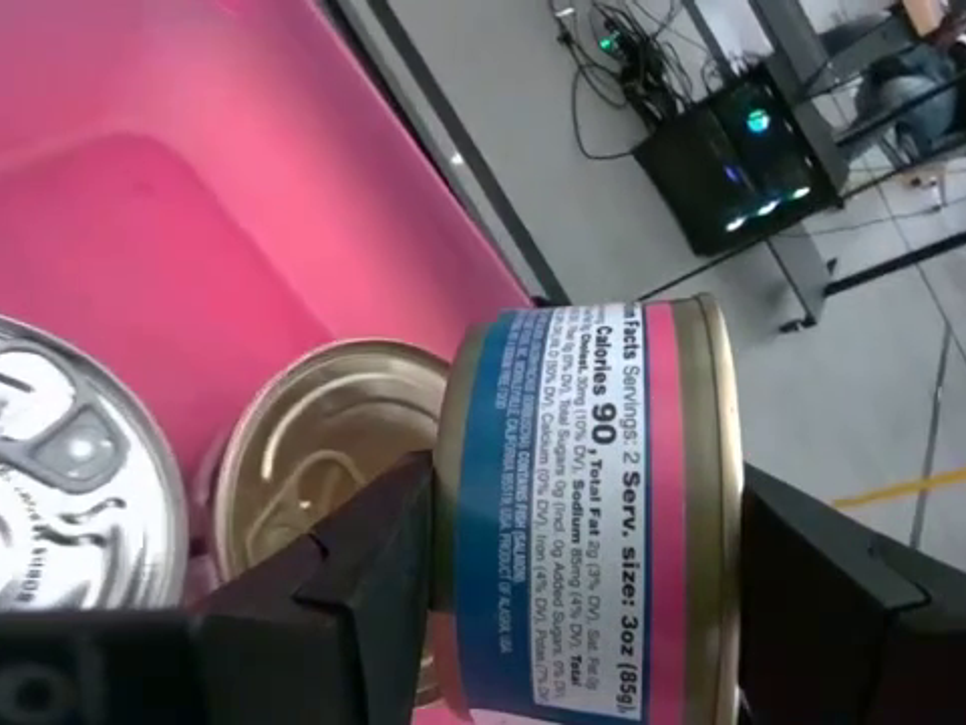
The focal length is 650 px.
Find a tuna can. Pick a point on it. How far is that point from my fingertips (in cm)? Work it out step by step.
Where the fingertips would meet: at (564, 475), depth: about 10.9 cm
Tuna can: at (343, 413), depth: about 14.9 cm
Ahead = object depth - fingertip depth = 14.9 - 10.9 = 4.0 cm
Right of the fingertips: about -4.6 cm
Down from the fingertips: about -0.7 cm
Straight-line distance = sqrt(ahead^2 + right^2 + down^2) = sqrt(4.0^2 + (-4.6)^2 + (-0.7)^2) = 6.1 cm
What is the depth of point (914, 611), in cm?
5.7
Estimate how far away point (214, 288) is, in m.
0.183
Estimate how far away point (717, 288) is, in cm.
222.1
